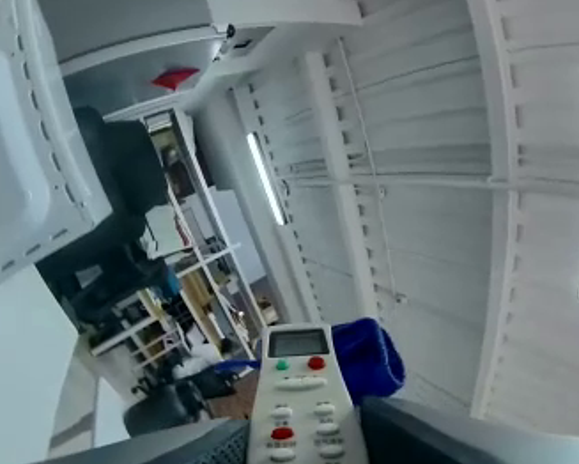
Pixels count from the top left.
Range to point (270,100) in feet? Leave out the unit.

10.4

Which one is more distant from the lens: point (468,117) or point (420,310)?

point (420,310)

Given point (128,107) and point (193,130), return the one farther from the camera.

point (193,130)

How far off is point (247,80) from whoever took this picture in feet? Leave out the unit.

11.0

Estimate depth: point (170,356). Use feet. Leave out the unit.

9.8

